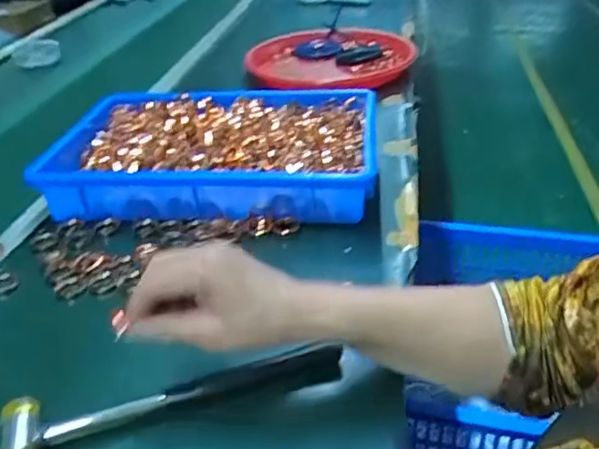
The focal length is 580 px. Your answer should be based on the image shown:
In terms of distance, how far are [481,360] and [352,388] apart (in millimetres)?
99

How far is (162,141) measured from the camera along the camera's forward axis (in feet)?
2.161

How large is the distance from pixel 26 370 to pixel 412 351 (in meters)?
0.306

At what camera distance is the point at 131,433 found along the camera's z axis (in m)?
0.391

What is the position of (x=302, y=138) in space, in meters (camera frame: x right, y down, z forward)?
(0.004, -0.106, 0.706)

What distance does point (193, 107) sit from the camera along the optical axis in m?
0.716

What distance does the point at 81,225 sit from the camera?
0.596 meters

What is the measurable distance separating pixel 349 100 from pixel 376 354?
0.430m

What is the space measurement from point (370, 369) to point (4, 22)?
109.2cm

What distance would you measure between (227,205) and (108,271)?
0.132 metres

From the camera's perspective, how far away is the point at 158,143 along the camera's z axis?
25.79 inches

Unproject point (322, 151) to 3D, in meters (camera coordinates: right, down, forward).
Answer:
(0.027, -0.085, 0.675)

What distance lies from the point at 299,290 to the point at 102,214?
0.304 m

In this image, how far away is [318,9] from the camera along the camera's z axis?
1392 millimetres

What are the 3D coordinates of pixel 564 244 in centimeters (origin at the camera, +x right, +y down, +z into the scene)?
(51.6, 3.8, 112.4)

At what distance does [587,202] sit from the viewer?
2.446m

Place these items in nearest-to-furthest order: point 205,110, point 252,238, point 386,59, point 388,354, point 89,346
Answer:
point 388,354
point 89,346
point 252,238
point 205,110
point 386,59

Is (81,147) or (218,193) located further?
(81,147)

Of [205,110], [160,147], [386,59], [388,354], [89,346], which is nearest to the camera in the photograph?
[388,354]

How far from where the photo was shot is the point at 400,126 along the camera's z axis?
80.4 centimetres

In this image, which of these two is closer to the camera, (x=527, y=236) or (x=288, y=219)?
(x=288, y=219)

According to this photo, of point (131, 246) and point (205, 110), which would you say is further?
point (205, 110)

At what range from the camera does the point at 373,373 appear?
1.456ft
